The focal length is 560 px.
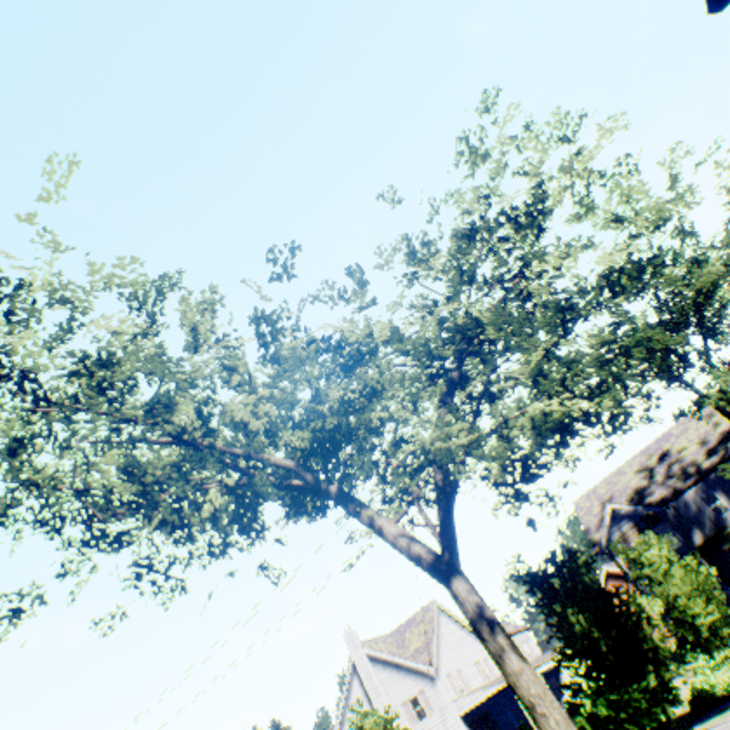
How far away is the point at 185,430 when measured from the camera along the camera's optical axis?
11.2 m

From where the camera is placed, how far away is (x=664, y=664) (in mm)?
14761

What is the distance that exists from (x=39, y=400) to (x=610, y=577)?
60.5 m

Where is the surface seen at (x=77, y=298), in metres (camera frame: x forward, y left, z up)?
(7.85, 4.28, 1.02)

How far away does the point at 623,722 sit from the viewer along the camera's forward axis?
1147cm

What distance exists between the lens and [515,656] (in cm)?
885

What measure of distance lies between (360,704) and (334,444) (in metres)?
22.8

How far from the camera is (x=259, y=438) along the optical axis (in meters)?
13.1

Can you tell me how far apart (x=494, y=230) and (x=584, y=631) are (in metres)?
10.5

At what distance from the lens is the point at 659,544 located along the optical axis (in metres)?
24.7

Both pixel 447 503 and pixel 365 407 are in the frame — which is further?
pixel 365 407

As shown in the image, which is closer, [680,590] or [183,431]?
[183,431]

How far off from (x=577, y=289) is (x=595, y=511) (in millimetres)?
39512

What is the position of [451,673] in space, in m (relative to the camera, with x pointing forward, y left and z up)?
(44.95, -6.16, -23.03)

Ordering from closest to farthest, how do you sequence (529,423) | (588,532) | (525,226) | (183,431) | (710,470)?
(529,423)
(183,431)
(525,226)
(710,470)
(588,532)

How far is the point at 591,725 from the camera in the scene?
10148 millimetres

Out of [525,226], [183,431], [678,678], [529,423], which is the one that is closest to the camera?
[529,423]

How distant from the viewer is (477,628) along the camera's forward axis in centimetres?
920

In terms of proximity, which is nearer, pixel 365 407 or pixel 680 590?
pixel 365 407

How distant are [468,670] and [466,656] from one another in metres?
1.31

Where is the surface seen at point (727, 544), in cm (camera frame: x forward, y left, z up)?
(3731, -2213, -1082)

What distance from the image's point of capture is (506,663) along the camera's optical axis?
882 cm

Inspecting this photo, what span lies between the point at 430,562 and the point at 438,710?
39.2m
